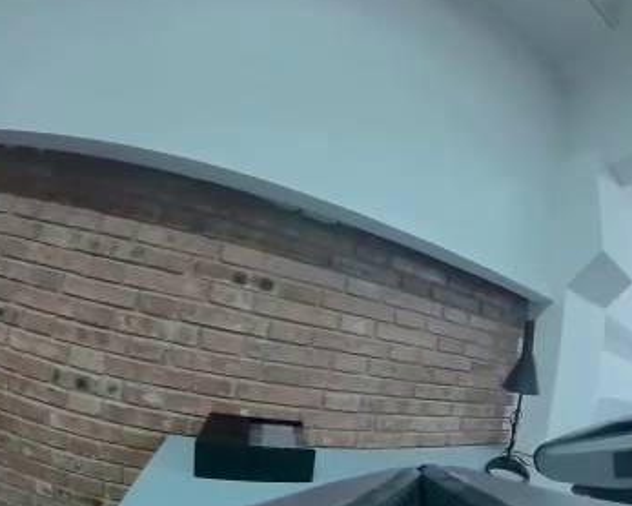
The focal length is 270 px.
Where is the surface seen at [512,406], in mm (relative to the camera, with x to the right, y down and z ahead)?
(809, 636, 828)

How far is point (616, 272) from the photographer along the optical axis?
0.717m

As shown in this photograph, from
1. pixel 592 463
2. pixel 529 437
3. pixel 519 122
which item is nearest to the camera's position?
pixel 592 463

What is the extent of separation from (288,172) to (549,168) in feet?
3.838

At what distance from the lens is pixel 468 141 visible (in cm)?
90.8

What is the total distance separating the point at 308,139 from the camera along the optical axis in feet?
2.537

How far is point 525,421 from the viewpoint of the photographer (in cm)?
72.3

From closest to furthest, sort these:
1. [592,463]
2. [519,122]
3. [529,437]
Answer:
1. [592,463]
2. [529,437]
3. [519,122]

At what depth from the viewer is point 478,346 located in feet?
2.848

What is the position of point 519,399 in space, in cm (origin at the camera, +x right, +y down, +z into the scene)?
(63.4, 45.3, 62.1)

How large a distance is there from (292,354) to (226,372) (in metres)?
0.184

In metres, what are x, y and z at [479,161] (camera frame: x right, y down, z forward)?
(0.559, -0.370, 0.898)

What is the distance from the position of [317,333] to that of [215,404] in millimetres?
342

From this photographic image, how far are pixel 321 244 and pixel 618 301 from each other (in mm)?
1616

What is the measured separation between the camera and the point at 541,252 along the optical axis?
88.6cm

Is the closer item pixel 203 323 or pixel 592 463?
pixel 592 463

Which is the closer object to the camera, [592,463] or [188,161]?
[592,463]

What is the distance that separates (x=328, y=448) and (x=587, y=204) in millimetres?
1388

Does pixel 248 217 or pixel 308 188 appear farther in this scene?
pixel 248 217

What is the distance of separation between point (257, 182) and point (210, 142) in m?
0.155

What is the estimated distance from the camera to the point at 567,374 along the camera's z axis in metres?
0.698

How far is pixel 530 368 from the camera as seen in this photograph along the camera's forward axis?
575 millimetres

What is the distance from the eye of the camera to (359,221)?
2.587ft
